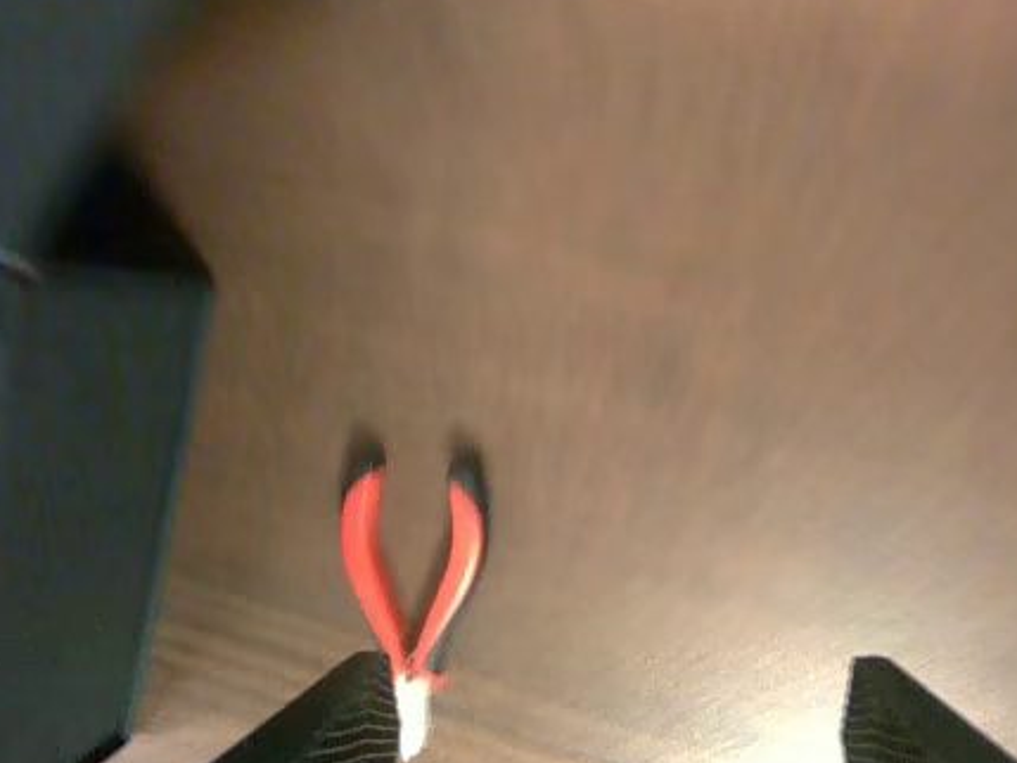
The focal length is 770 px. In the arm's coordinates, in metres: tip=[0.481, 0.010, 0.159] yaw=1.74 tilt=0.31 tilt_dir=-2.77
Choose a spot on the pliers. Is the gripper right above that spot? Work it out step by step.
Pliers: pixel (418, 664)
Going straight down, the gripper lands at: (654, 457)
Gap right in the picture ≈ -0.084 m
Gap up in the picture ≈ -0.077 m
Picture right, in the arm's axes = (cos(yaw), sin(yaw)) = (cos(1.74), sin(1.74)) = (-0.168, 0.986)
Picture up, in the arm's axes = (-sin(yaw), cos(yaw)) = (-0.986, -0.168)
Move = gap right × picture right + gap up × picture up = -0.084 × (-0.168, 0.986) + (-0.077) × (-0.986, -0.168) = (0.090, -0.070) m
New position = tip + move = (0.481, 0.010) + (0.090, -0.070) = (0.571, -0.060) m
Length of the move = √(0.090² + (-0.070)²) = 0.114 m
Lined up (within 0.02 m)? 0.114 ≥ 0.02, so no
